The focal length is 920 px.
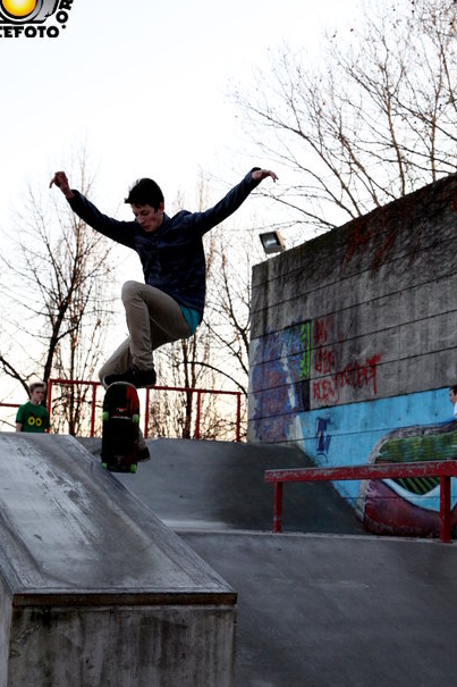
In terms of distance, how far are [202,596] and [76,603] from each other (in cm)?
55

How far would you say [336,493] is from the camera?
1370 centimetres

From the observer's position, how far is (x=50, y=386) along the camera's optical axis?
588 inches

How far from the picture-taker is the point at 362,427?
13187mm

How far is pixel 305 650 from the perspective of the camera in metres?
5.05

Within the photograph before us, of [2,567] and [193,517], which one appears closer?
[2,567]

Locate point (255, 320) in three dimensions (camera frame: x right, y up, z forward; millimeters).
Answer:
(487, 406, 16510)

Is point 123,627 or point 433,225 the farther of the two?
point 433,225

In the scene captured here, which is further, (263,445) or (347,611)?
(263,445)

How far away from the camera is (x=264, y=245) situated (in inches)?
624

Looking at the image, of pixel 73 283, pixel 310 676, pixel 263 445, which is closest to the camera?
pixel 310 676

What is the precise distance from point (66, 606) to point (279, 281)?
12.6 meters

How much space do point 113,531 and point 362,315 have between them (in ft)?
31.2

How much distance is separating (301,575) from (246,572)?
379 mm

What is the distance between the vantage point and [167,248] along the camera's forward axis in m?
5.32

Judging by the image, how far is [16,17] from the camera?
39.6 feet

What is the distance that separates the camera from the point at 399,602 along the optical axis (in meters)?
5.81

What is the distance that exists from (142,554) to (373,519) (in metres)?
9.00

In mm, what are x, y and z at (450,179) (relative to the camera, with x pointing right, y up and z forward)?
(2926, 2150, 12173)

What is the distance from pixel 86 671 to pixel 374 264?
1046 centimetres

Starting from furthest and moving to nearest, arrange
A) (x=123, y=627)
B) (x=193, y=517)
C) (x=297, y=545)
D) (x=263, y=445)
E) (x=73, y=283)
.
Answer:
(x=73, y=283) → (x=263, y=445) → (x=193, y=517) → (x=297, y=545) → (x=123, y=627)

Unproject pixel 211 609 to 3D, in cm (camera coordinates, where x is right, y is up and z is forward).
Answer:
(-7, -112, 389)

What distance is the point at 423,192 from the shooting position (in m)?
12.6
